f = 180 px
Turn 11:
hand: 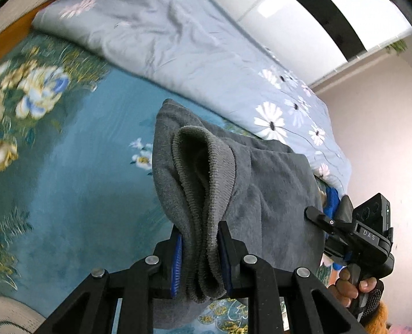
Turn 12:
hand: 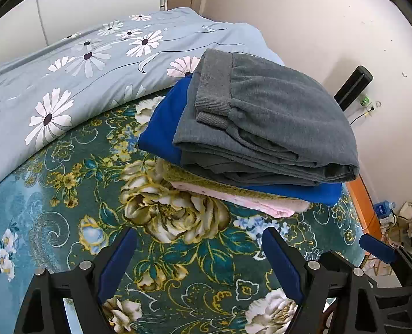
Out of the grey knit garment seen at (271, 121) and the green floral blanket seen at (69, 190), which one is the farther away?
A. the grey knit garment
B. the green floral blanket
B. the green floral blanket

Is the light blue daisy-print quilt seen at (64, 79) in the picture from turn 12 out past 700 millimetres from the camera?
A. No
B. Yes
A. No

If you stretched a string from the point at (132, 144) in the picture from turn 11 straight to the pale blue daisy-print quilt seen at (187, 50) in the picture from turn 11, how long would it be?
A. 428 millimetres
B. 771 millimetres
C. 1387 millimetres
A. 428 millimetres

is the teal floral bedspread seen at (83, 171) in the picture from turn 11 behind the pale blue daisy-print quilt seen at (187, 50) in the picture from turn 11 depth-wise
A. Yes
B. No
B. No

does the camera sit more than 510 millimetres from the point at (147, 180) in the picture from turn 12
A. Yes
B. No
B. No

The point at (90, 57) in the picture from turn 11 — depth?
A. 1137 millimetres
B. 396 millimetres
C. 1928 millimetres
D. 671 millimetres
B. 396 millimetres

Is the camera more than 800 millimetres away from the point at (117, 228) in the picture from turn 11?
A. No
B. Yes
A. No

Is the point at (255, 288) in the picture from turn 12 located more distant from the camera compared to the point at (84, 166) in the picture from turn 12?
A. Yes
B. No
B. No

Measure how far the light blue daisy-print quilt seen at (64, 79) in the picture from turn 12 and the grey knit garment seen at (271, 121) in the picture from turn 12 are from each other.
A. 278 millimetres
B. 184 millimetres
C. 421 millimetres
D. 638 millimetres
D. 638 millimetres

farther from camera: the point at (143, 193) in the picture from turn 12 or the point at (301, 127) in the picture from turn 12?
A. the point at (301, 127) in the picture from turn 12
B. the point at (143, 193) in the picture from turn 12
B. the point at (143, 193) in the picture from turn 12

